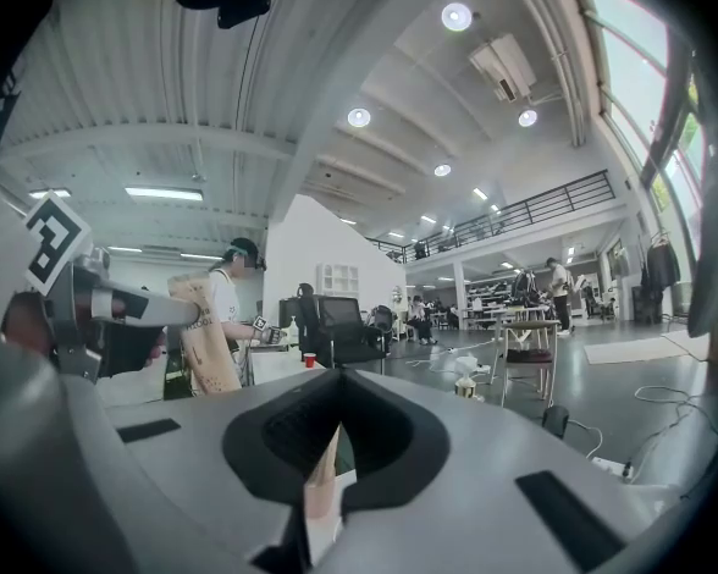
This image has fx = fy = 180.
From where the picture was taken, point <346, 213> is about 8.15m away.
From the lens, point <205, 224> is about 2.98m away.
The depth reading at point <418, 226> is 7.84m.
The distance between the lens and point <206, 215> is 2.59m.
